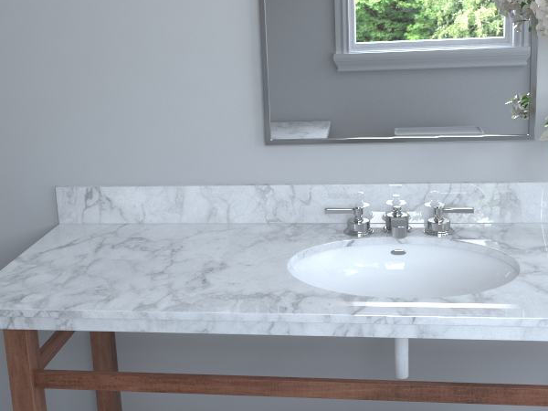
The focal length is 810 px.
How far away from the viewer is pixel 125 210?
2291mm

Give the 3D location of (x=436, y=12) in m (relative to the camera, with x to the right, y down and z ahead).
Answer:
(0.41, -0.49, 2.04)

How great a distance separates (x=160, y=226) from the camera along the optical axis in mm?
2270

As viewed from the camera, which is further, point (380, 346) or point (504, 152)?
point (380, 346)

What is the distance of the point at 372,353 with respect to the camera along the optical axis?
2342 mm

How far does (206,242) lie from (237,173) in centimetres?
24

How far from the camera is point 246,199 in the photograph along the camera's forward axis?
2241mm

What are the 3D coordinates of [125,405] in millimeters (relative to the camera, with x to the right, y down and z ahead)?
(-455, 613, 2489)

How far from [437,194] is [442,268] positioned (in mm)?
211

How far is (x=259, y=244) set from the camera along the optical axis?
2.08 metres

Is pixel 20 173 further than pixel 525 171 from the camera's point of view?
Yes

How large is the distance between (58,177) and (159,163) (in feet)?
1.00

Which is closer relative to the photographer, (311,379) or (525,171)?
(311,379)

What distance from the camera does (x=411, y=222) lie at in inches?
86.7

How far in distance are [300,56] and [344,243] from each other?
1.64 ft

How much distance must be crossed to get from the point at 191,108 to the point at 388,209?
60cm

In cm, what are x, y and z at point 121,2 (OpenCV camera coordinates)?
(-41, -55, 215)

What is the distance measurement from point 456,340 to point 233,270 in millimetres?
756

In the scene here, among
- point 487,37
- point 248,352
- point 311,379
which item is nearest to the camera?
point 311,379

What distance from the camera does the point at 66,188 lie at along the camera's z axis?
2.30 m

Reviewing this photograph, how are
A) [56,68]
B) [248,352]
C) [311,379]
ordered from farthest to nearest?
[248,352]
[56,68]
[311,379]

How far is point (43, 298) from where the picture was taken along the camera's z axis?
5.82 ft

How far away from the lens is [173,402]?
2464 mm
